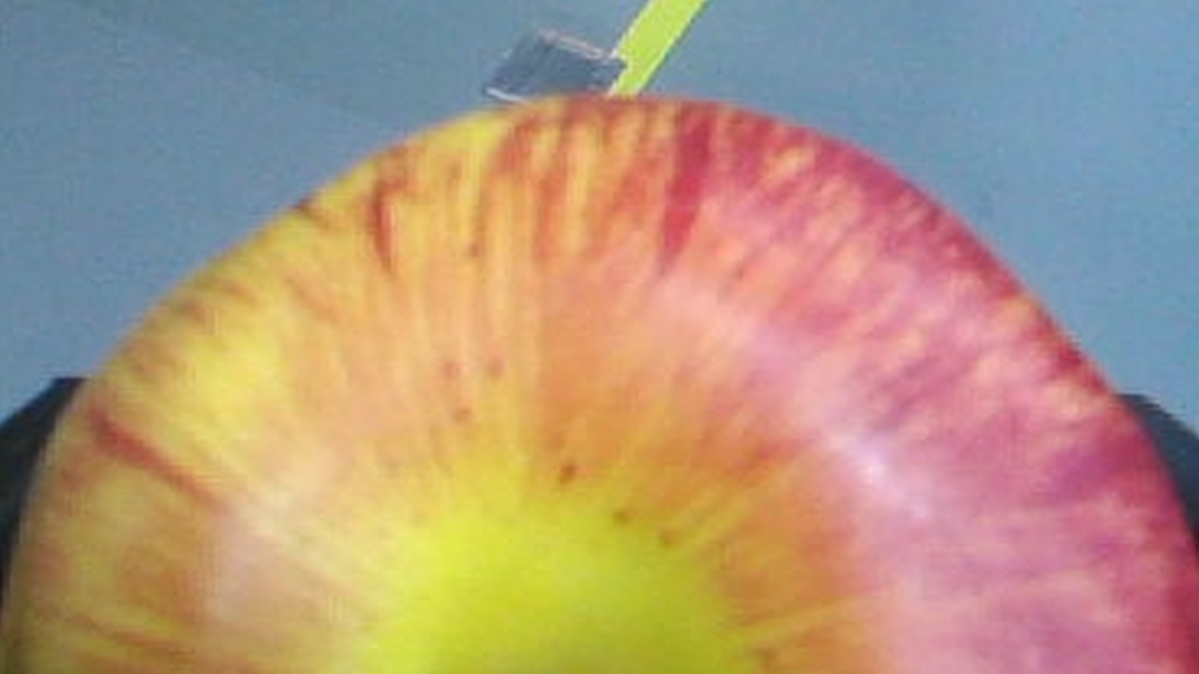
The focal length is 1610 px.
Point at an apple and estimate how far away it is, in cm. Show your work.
Pixel: (607, 529)
Edge pixels: (24, 516), (1181, 516)
Size in pixels = 1181 - 24 = 1157 px
Physical size: about 6.6 cm
Depth = focal length * physical size / size in pixels = 1610 * 6.6 / 1157 = 9.2 cm
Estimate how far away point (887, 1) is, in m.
1.818
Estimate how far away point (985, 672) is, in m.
0.084
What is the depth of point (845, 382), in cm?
8.9
